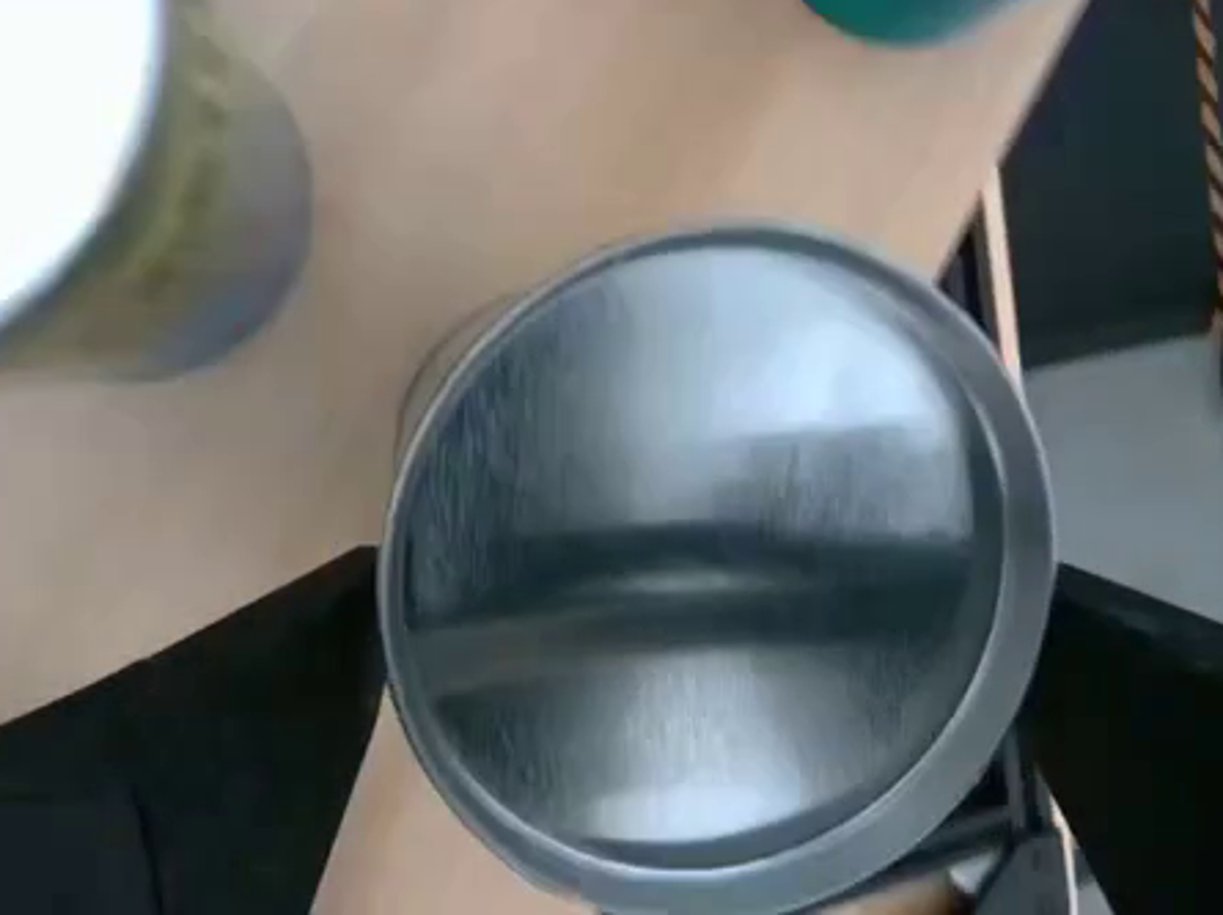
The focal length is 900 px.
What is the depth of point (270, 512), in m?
0.17
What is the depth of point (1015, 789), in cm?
36.6
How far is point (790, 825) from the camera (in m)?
0.09
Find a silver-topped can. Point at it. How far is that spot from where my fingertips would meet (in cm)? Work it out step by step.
Where the fingertips would meet: at (707, 581), depth ≈ 10.9 cm
Silver-topped can: at (724, 564), depth ≈ 9.0 cm
Ahead = object depth - fingertip depth = 9.0 - 10.9 = -1.9 cm
Right of the fingertips ≈ 0.0 cm
Down from the fingertips ≈ -0.5 cm
Total distance = sqrt(ahead^2 + right^2 + down^2) = sqrt((-1.9)^2 + 0.0^2 + (-0.5)^2) = 2.0 cm
